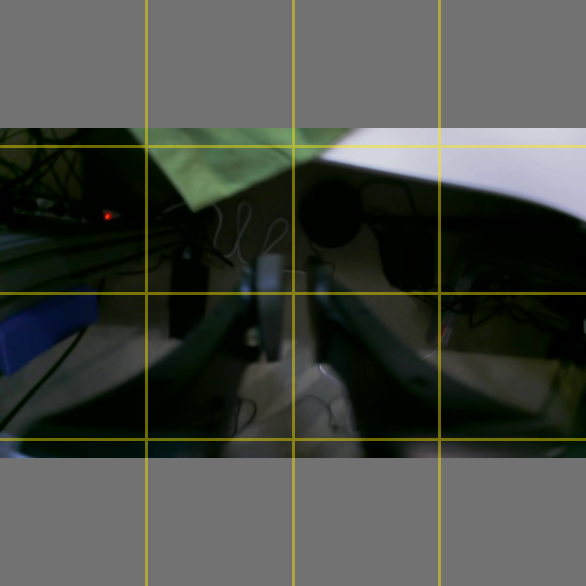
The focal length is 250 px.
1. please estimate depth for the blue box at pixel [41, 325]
8.8 inches.
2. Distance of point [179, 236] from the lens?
23.0 inches.
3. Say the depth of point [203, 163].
5.3 inches.
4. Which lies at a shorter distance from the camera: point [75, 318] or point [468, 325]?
Point [75, 318].
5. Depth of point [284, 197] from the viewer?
32.0 inches.
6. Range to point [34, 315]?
8.5 inches.
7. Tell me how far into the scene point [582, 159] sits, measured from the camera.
6.6 inches.
